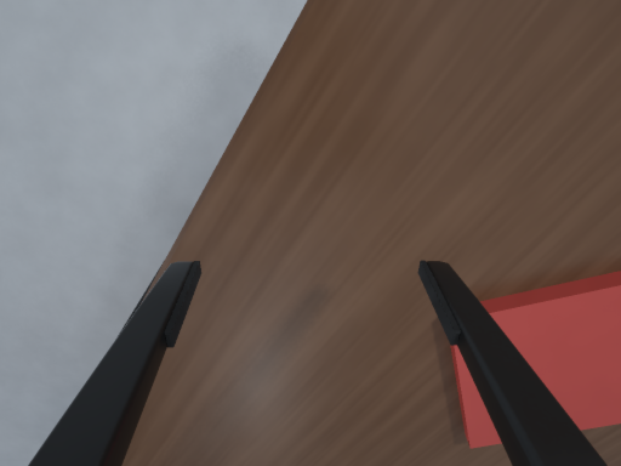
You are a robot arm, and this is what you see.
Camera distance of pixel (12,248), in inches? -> Maybe 36.4 inches.
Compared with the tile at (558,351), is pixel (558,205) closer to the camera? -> Yes.
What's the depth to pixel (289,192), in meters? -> Estimated at 0.147 meters.
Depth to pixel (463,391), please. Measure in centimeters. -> I'd say 18.8 centimeters.
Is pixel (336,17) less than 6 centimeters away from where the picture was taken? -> No.
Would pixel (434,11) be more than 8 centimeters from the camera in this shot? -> Yes.
